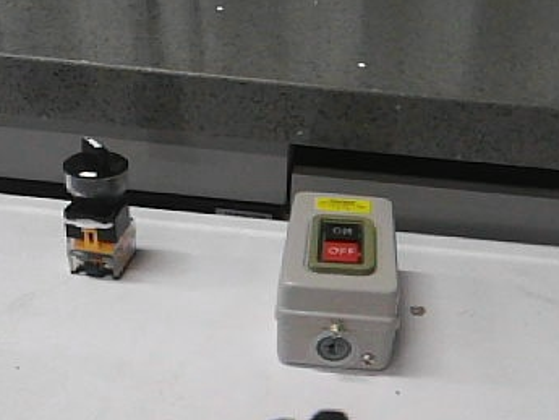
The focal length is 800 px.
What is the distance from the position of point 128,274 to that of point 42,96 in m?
0.126

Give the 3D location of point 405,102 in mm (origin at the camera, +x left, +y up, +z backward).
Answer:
(-74, 62, -470)

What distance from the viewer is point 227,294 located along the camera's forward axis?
44.4cm

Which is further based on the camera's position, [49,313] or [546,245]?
[546,245]

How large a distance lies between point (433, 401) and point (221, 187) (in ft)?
0.727

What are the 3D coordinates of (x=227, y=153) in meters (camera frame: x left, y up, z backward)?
(0.033, 0.036, -0.517)

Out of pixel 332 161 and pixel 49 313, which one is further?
pixel 332 161

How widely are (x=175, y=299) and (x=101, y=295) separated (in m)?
0.040

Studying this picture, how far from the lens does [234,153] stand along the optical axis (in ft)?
1.693

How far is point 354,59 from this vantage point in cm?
52.7

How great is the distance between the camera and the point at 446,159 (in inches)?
19.96

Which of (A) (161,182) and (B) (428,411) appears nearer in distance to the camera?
(B) (428,411)

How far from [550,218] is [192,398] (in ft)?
0.891

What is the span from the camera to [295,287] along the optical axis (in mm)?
367

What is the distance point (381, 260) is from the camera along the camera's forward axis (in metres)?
0.387

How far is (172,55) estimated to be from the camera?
1.677 feet

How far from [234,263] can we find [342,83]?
0.125m

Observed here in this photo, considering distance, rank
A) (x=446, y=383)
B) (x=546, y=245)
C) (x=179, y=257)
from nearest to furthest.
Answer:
(x=446, y=383), (x=179, y=257), (x=546, y=245)

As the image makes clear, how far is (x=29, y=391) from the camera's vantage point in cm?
36.5

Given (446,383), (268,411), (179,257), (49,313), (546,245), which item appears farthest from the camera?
(546,245)

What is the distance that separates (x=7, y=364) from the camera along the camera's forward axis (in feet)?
1.253

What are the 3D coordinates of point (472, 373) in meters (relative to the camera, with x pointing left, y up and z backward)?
(-0.096, -0.081, -0.391)

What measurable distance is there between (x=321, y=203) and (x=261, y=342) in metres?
0.084
